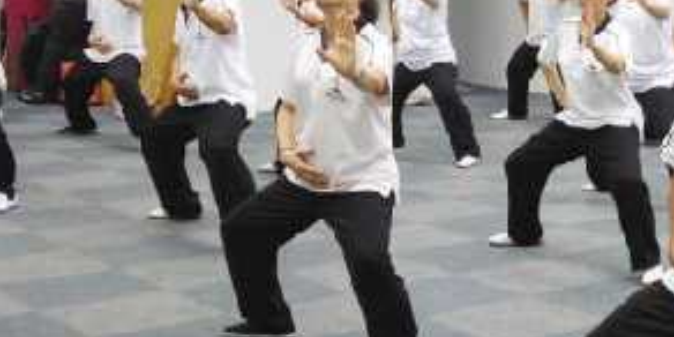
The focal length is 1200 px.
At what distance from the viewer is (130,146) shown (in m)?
8.03

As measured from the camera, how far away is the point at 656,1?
6.82 m

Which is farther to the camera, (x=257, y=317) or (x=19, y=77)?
(x=19, y=77)

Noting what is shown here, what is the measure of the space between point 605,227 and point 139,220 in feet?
7.24

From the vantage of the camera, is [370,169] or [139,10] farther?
[139,10]

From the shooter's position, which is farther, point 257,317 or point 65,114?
point 65,114

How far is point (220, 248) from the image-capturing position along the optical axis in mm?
5204

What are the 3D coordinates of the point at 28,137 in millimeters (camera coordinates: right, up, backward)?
(-2132, 219, -8403)

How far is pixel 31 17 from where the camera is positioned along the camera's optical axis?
1039 centimetres

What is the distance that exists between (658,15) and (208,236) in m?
2.99

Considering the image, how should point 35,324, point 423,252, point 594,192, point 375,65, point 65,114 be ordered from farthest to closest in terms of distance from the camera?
1. point 65,114
2. point 594,192
3. point 423,252
4. point 35,324
5. point 375,65

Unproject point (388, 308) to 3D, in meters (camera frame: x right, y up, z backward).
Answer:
(0.14, -0.39, -3.34)

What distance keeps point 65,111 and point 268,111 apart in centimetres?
161

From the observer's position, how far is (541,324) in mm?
4083

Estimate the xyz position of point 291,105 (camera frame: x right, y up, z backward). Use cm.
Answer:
(-14, 19, -362)

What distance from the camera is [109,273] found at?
4.88m

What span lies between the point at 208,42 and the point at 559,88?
152cm

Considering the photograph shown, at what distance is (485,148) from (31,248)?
337 centimetres

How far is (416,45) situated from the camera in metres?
7.51

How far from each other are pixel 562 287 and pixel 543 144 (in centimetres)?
61

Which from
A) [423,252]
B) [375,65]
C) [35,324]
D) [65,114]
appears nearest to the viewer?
[375,65]

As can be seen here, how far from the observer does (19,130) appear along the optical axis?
8.72 m

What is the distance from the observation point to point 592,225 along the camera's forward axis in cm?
554
